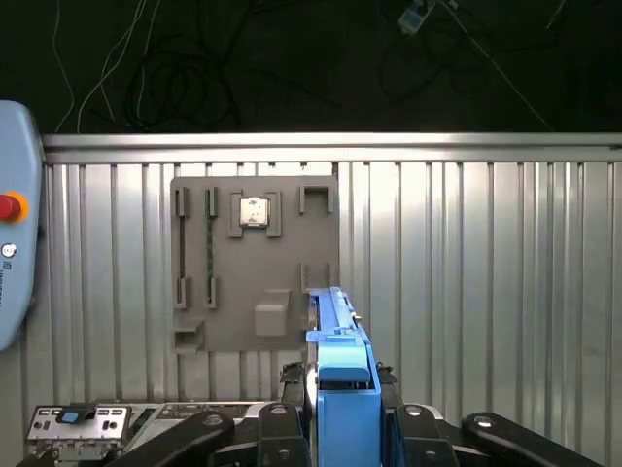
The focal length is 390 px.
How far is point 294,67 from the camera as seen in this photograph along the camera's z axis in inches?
49.78

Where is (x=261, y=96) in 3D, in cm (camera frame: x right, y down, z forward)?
(-16.2, -46.8, 127.1)

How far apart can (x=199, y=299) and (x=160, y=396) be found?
0.449ft

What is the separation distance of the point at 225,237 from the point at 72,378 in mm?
267

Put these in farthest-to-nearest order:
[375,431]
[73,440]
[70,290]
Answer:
[70,290] → [73,440] → [375,431]

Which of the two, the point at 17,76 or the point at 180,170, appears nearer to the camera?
the point at 180,170

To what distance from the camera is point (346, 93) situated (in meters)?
1.27

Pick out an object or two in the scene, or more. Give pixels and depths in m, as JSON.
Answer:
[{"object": "red button", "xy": [9, 206], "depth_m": 0.422}, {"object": "small square silver chip", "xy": [254, 212], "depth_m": 0.458}, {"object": "flat grey fixture plate", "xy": [292, 252], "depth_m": 0.473}, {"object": "pale blue-grey teach pendant", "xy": [15, 234], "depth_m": 0.437}]

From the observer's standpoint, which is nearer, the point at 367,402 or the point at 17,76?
the point at 367,402

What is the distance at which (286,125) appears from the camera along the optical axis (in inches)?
50.23

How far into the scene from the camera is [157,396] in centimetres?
48.4

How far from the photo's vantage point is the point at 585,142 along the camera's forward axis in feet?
1.58

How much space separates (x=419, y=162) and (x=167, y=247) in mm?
331

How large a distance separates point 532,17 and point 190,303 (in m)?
1.44

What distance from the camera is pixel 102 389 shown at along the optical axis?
1.584ft

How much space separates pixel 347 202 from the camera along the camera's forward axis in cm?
48.0

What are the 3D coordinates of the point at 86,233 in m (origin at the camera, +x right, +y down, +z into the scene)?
(-0.279, -0.005, 0.476)

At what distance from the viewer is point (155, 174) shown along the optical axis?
1.552 feet
